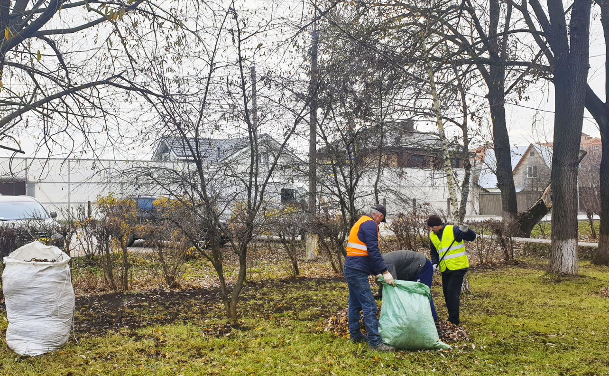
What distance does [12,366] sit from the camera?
400 centimetres

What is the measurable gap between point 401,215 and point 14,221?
29.6 ft

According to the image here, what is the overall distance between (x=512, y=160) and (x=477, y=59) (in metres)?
41.9

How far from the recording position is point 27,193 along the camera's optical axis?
22784 mm

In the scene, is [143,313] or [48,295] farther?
[143,313]

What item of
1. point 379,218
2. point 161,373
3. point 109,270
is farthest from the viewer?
point 109,270

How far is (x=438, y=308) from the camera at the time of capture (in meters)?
6.68

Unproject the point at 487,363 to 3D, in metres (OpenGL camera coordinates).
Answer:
(1.72, -1.66, -4.30)

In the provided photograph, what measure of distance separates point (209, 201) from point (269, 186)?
7.29 feet

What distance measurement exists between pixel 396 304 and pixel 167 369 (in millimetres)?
2329

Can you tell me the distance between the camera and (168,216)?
5812mm

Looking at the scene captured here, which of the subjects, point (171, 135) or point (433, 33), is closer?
point (171, 135)

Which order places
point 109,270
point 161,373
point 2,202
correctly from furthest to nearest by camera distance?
point 2,202, point 109,270, point 161,373

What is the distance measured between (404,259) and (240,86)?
116 inches

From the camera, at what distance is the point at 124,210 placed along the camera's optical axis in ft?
28.4

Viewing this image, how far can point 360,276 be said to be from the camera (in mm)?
4893

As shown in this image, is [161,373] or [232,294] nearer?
[161,373]

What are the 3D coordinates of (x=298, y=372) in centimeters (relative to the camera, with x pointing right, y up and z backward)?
(-6, -168, -409)

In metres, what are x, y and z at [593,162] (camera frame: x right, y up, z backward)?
(18.24, 1.61, -29.10)

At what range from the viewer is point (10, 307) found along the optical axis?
434 centimetres

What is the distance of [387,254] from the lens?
222 inches

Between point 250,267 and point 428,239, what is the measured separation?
5421 mm

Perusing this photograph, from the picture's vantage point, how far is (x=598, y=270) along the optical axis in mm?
10243
